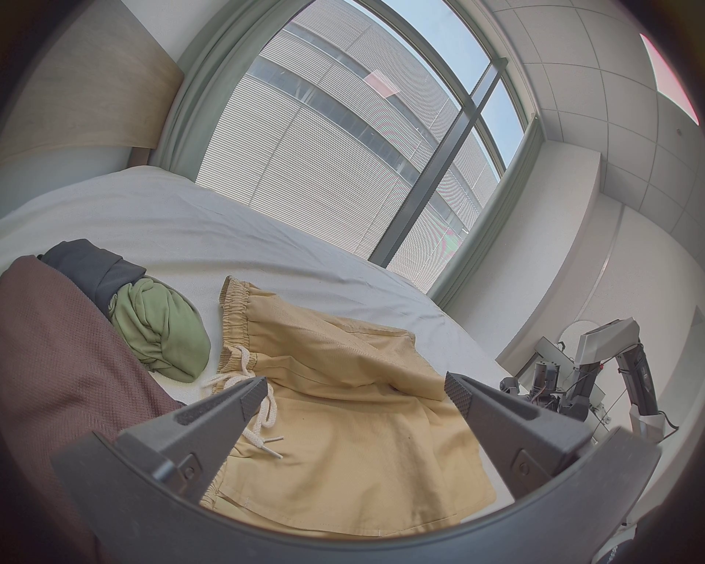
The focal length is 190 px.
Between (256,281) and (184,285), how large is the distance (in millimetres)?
140

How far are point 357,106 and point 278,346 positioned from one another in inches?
54.66

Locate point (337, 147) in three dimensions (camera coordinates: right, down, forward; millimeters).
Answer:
(-90, -839, 1029)

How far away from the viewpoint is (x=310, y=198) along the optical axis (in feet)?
3.734

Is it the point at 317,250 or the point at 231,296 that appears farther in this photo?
the point at 317,250

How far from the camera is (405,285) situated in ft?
4.265

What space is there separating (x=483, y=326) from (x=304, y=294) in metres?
2.009

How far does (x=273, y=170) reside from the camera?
956 mm

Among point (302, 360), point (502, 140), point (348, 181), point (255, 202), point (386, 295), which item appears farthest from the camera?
point (502, 140)

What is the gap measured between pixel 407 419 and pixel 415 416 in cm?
2.1

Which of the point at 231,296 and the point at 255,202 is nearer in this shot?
the point at 231,296

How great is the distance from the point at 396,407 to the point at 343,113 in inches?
55.20

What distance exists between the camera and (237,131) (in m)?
0.754

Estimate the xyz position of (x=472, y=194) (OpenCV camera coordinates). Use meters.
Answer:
(1.169, -0.860, 1.565)

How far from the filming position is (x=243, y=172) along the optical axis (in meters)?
0.885

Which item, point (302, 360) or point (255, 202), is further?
point (255, 202)

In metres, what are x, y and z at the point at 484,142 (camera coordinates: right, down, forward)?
(1.296, -1.377, 1.361)

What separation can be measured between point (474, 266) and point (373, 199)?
1.310 m

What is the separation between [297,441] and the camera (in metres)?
0.152

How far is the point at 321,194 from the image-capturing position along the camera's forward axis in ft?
3.788

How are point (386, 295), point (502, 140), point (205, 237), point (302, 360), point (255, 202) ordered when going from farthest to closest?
point (502, 140)
point (255, 202)
point (386, 295)
point (205, 237)
point (302, 360)

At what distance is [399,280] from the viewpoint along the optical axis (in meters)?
1.351

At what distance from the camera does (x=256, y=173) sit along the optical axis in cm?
92.1
